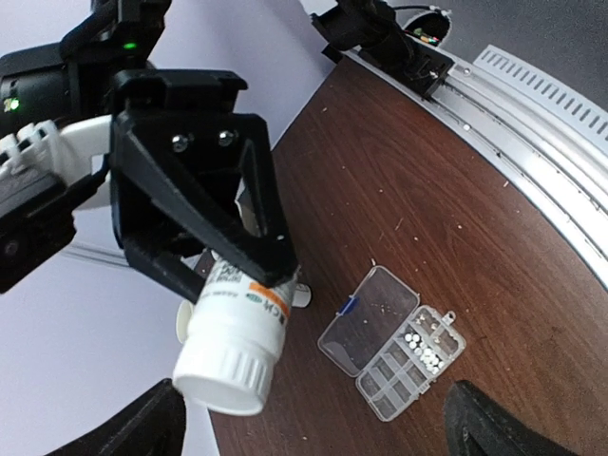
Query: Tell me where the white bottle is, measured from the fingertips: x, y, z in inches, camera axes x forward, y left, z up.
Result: -0.2, 1.0, 0.8
